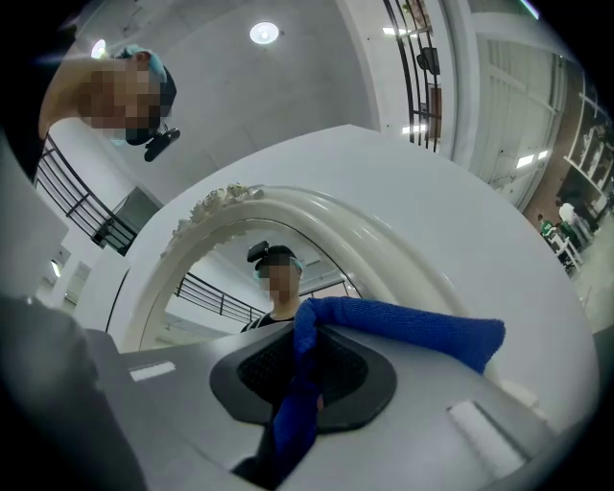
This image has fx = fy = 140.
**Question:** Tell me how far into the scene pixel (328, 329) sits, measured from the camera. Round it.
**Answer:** It's about 4 inches away.

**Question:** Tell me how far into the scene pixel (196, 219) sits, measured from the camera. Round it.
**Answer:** It's about 11 inches away.

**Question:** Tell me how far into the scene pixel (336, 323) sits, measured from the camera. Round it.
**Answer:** It's about 4 inches away.

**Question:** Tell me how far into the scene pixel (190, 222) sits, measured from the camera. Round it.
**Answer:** It's about 11 inches away.

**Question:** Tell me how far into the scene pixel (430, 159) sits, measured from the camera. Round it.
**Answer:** It's about 8 inches away.

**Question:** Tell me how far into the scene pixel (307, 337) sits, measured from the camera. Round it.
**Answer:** It's about 4 inches away.

